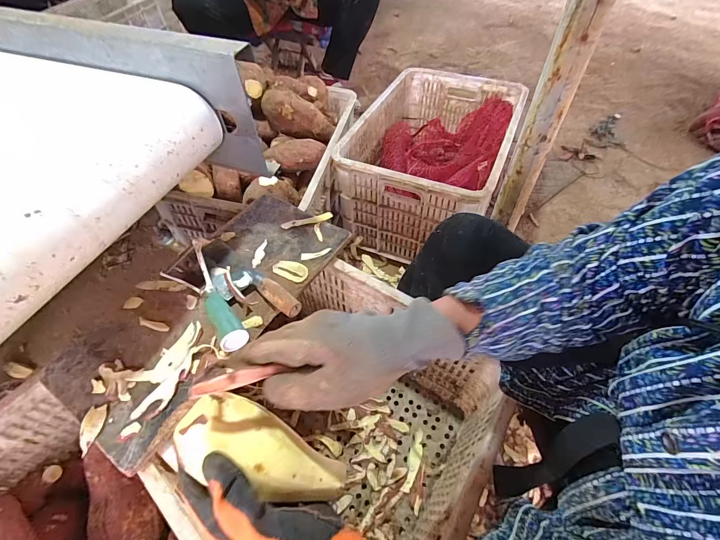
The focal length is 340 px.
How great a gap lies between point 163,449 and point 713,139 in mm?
1798

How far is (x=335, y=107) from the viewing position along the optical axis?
39.74 inches

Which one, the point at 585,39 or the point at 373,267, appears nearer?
the point at 585,39

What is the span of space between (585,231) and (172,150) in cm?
50.6

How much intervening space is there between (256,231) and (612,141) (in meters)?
1.341

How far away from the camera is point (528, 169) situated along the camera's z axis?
1.768 ft

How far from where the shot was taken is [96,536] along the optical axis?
18.84 inches

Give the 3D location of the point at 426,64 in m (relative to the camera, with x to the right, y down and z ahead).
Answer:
(0.331, -1.030, 1.717)

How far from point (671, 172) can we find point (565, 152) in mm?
343

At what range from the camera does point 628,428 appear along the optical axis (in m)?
0.251

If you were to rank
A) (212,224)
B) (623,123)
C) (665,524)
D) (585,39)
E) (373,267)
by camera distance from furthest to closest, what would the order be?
(623,123) > (373,267) > (212,224) > (585,39) > (665,524)

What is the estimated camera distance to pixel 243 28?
3.841ft

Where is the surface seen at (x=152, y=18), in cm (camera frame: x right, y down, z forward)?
(-86.4, -104.7, 142.8)

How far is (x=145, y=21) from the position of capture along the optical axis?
4.576 ft

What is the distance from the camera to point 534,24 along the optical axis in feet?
6.187

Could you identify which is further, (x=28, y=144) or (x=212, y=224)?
(x=212, y=224)

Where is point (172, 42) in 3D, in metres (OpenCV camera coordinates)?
(-0.258, -0.314, 0.473)

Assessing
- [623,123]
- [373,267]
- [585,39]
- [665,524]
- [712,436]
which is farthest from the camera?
[623,123]

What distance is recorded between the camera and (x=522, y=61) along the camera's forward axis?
1627 millimetres

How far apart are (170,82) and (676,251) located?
2.035ft

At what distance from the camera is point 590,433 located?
315 mm

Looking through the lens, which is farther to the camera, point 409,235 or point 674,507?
point 409,235

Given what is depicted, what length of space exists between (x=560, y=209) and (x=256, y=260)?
0.944m
